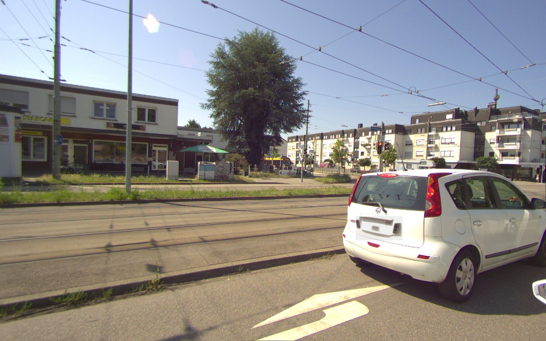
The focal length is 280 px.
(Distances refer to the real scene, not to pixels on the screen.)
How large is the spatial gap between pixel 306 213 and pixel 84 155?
24.9 metres

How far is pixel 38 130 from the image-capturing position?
23090 mm

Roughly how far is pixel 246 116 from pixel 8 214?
31.7 m

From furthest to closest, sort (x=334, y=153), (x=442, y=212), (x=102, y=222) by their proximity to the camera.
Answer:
(x=334, y=153), (x=102, y=222), (x=442, y=212)

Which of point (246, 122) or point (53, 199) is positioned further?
point (246, 122)

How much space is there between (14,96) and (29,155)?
15.2ft

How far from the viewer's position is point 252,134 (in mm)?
37147

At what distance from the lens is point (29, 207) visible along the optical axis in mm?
7785

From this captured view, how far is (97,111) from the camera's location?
29.2m

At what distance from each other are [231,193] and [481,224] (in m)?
9.48

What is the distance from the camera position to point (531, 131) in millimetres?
57210

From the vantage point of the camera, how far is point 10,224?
600cm

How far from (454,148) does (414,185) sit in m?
70.3

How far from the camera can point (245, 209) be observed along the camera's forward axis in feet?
29.4

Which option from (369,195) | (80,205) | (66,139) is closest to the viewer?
(369,195)

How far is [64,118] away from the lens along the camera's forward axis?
880 inches

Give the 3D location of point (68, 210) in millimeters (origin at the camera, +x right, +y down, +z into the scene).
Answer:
(-5666, 987, 7673)

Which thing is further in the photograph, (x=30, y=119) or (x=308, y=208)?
(x=30, y=119)

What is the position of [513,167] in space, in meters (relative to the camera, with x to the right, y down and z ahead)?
(49.45, -1.05, 58.04)

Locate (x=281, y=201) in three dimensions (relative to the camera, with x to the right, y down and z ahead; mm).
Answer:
(250, 1104, 11052)

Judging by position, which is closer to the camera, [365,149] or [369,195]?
[369,195]

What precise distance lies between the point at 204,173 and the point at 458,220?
20.6 metres

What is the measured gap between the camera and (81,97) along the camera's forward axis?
22.9m
